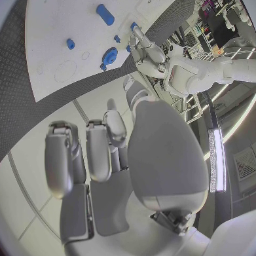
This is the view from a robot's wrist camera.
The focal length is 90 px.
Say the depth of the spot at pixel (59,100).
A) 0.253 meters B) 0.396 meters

A)

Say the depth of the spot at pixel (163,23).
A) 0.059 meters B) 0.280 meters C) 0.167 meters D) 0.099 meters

B)

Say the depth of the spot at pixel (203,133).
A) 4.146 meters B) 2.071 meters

B)

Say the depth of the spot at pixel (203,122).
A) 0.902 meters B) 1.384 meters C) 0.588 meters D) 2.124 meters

D)

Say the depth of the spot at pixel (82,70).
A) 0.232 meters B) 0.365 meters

A)

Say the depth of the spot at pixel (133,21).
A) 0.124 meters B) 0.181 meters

B)

